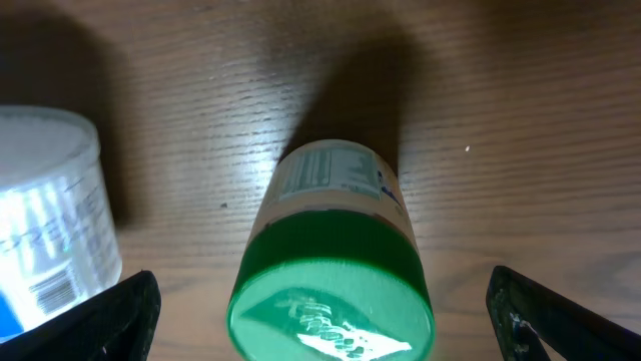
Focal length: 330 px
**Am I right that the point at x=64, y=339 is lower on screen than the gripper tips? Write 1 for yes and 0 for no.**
1

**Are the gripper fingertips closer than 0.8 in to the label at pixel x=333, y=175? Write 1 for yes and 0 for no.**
0

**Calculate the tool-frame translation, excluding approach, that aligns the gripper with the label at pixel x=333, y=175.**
0.2 in to the right, then 0.8 in up

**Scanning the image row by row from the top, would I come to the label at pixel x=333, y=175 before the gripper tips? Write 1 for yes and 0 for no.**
1

